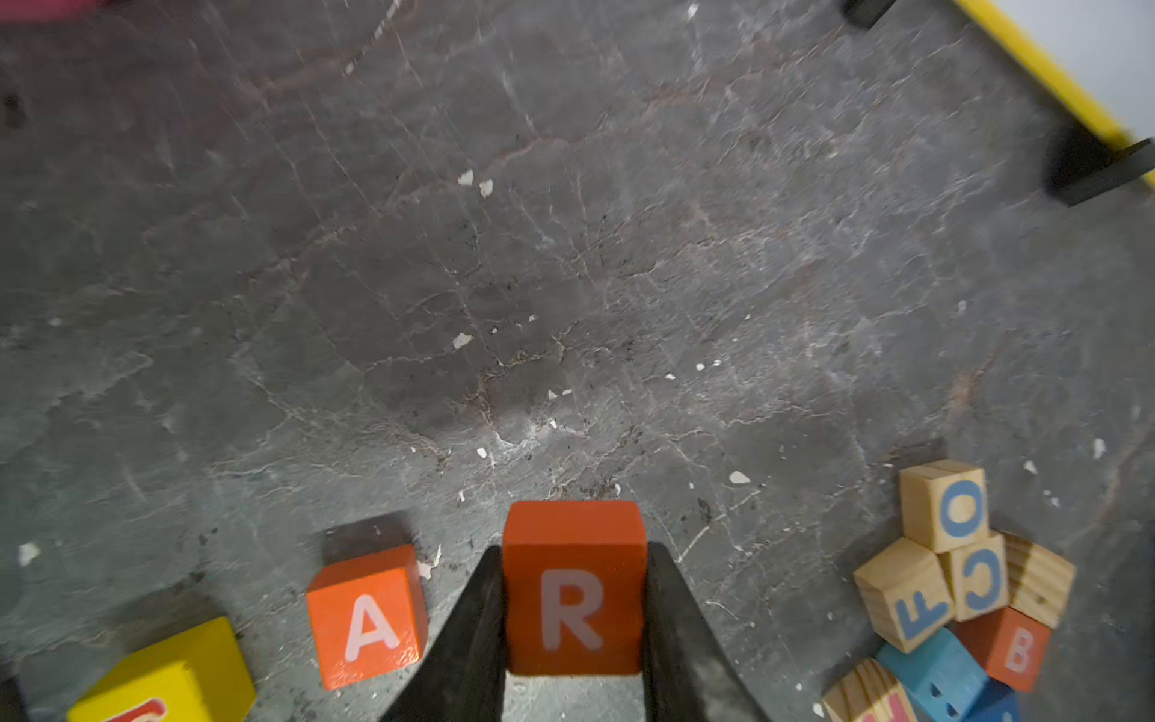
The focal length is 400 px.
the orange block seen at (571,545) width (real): 0.03 m
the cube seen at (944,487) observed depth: 0.17 m
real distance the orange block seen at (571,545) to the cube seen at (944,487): 0.18 m
